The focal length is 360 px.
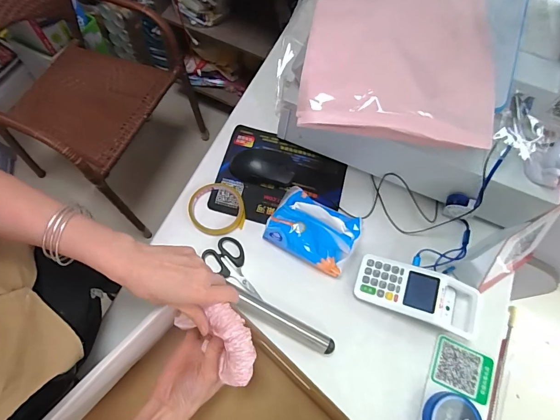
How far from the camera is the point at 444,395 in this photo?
1.675ft

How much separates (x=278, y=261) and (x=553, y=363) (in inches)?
47.55

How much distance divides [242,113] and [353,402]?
1.639ft

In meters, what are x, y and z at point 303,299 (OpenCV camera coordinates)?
(0.034, 0.137, 0.546)

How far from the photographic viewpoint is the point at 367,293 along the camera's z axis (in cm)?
53.9

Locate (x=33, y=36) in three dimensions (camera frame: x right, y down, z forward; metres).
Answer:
(-0.811, -0.571, 1.104)

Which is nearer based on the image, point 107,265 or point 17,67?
point 107,265

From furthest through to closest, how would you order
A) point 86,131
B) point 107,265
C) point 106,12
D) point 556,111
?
point 106,12 → point 86,131 → point 556,111 → point 107,265

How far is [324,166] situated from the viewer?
24.81 inches

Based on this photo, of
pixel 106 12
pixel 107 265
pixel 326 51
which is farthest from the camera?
pixel 106 12

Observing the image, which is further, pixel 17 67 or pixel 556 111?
pixel 17 67

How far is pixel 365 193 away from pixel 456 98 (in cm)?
21.9

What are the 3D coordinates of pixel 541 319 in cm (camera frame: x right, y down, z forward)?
(88.4, 37.4, 129.4)

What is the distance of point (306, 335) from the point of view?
50.9 cm

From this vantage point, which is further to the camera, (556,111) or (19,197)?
(556,111)

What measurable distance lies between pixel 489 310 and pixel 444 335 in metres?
0.079

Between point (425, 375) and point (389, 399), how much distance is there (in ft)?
0.204

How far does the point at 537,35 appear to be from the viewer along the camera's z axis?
51.2cm

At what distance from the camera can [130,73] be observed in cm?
111.7

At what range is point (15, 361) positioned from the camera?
32.9cm

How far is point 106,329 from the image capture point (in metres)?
0.496

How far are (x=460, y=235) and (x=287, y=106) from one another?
0.339 m

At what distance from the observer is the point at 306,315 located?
0.539 metres
